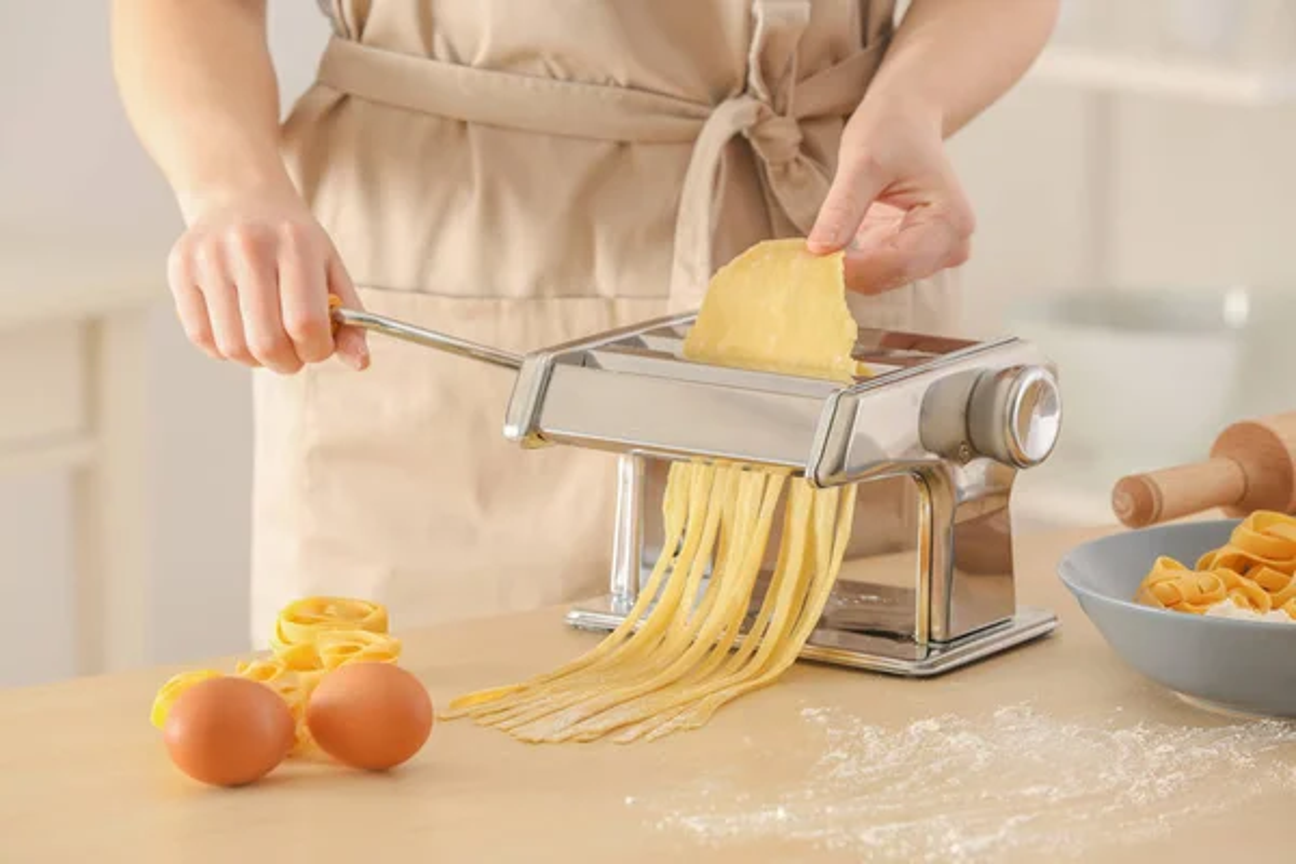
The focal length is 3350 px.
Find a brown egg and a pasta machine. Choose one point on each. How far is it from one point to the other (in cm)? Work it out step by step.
Brown egg: pixel (227, 731), depth ≈ 132.6 cm
Pasta machine: pixel (828, 439), depth ≈ 141.1 cm
Offset across the image ≈ 26.8 cm
Depth offset = 141.1 - 132.6 = 8.5 cm
Straight-line distance = sqrt(offset across the image^2 + depth offset^2) = sqrt(26.8^2 + 8.5^2) = 28.1 cm
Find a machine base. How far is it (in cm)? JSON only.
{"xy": [873, 642], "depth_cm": 151.1}
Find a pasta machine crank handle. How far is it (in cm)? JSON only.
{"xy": [422, 335], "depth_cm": 145.1}
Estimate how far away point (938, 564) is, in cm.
150.7
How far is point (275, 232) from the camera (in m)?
1.533
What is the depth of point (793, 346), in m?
1.482
